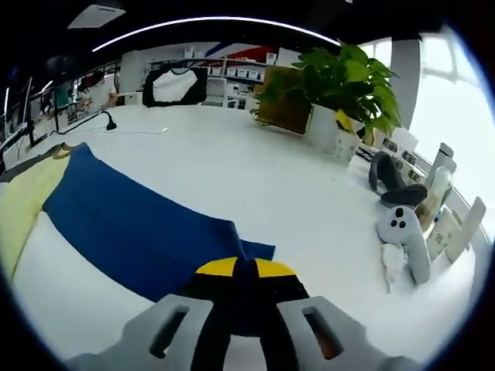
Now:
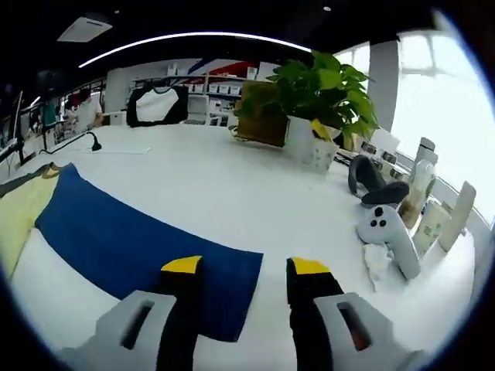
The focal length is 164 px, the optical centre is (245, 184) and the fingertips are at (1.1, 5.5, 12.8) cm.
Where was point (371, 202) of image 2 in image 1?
[390, 201]
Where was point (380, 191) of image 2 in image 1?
[398, 191]
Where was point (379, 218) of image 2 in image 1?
[399, 219]
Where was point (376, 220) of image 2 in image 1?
[396, 221]
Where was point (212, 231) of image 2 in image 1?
[232, 213]
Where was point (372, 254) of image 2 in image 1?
[390, 254]
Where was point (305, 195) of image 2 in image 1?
[329, 186]
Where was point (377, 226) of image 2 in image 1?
[397, 227]
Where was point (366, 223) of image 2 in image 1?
[386, 222]
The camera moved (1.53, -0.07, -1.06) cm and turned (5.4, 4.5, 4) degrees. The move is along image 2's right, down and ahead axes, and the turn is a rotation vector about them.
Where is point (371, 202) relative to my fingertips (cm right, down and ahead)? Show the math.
In image 1: (390, 201)
Lens distortion: too large to triangulate
Depth by eye ≈ 24.1 cm
Right of the camera ≈ 23.9 cm
Down from the camera ≈ 3.3 cm
From the fingertips = (right, down, depth) − fingertips = (23.9, 3.3, 24.1) − (1.1, 5.5, 12.8) = (22.8, -2.2, 11.3) cm
Is that point where the fingertips would close? no
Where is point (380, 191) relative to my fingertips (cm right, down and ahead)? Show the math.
In image 1: (398, 191)
Lens distortion: too large to triangulate
Depth by eye ≈ 22.4 cm
Right of the camera ≈ 24.9 cm
Down from the camera ≈ 1.2 cm
From the fingertips = (right, down, depth) − fingertips = (24.9, 1.2, 22.4) − (1.1, 5.5, 12.8) = (23.8, -4.3, 9.6) cm
Is that point where the fingertips would close? no
